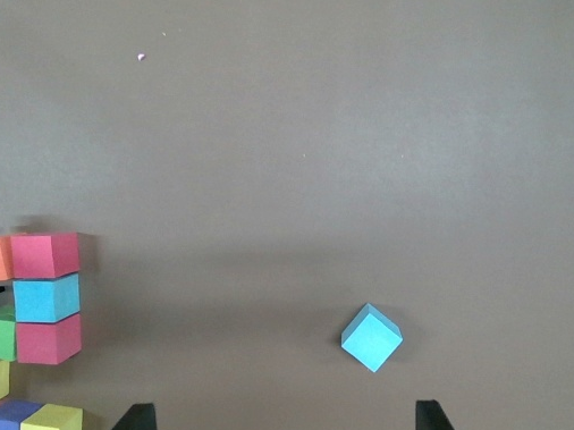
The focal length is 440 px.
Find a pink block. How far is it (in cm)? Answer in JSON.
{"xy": [43, 344], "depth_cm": 61.9}
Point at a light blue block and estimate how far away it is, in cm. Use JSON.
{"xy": [371, 338], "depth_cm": 58.8}
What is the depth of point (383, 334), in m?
0.586
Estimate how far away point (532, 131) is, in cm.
59.6
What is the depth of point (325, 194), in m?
0.627
